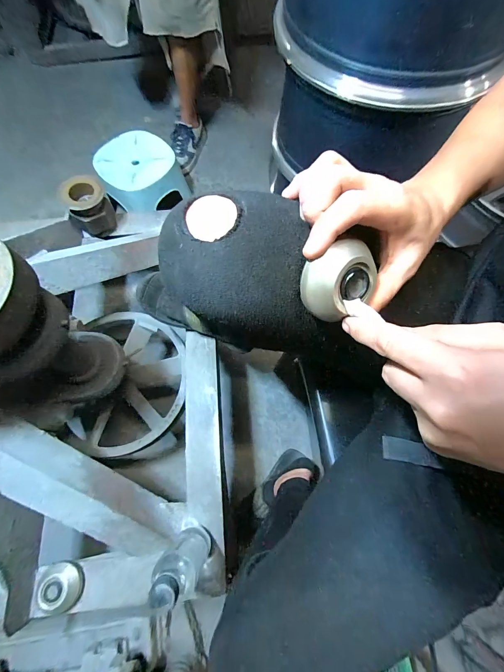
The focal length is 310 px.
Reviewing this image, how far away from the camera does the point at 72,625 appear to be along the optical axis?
58.3 cm

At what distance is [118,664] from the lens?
1.649ft

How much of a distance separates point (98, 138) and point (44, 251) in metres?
0.898

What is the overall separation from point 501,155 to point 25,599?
0.780 m

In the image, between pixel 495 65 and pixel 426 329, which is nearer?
pixel 426 329

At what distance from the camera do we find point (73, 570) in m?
0.498

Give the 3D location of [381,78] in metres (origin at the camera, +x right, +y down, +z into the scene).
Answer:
(0.229, -0.455, 0.514)

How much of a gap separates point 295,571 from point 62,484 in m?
0.340

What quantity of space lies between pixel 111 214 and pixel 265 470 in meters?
0.714

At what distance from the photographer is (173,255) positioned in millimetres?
218

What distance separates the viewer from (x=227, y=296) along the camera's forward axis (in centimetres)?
21.5

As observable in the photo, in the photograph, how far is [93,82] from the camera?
1.204 meters

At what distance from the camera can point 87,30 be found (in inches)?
44.77

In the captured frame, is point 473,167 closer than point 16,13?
Yes

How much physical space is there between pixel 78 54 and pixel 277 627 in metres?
1.787

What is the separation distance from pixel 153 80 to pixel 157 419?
135.4cm

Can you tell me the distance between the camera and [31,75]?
1.178 metres

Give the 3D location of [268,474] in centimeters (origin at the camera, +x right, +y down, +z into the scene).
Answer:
(4.5, 35.0, 79.7)

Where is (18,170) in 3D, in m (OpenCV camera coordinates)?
(-0.837, -0.600, 1.108)

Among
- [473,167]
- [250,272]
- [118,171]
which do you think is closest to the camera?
[250,272]

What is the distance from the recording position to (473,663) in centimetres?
63.0

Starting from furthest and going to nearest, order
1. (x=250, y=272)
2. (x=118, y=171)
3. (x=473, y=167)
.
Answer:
(x=118, y=171)
(x=473, y=167)
(x=250, y=272)

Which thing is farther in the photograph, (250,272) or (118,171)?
(118,171)
